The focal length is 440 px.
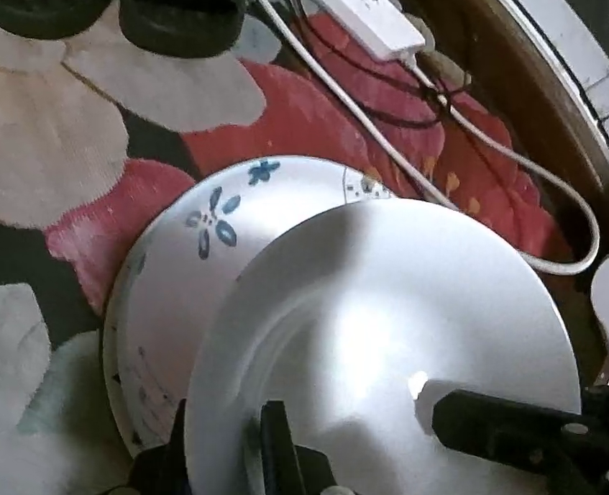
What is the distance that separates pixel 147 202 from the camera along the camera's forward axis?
24.3 centimetres

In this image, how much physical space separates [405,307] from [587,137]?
0.478 m

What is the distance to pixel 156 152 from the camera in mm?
258

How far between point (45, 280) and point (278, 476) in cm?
17.6

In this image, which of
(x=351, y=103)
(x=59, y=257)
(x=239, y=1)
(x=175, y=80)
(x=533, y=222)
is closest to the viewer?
(x=59, y=257)

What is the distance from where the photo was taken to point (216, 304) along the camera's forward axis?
211mm

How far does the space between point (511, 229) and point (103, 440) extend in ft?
1.361

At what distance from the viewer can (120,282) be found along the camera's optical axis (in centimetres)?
17.2

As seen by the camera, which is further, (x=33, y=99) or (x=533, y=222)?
(x=533, y=222)

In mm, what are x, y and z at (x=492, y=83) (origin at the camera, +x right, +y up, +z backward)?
(251, 219, -519)

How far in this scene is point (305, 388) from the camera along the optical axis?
130mm

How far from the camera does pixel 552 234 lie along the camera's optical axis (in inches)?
18.94

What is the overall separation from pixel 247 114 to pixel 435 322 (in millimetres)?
221

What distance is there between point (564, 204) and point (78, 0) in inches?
22.45

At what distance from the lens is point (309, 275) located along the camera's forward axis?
12.3cm

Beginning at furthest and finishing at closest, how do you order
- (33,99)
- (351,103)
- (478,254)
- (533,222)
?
1. (533,222)
2. (351,103)
3. (33,99)
4. (478,254)

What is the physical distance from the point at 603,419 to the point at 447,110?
0.381 m

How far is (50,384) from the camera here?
0.181 m

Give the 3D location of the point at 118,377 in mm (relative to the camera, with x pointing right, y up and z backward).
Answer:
(-75, -52, -163)

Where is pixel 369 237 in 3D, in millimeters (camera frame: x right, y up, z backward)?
(18, 3, -124)

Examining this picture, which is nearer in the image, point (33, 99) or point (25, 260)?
point (25, 260)

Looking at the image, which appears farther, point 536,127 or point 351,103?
point 536,127

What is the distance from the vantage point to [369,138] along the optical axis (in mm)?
360
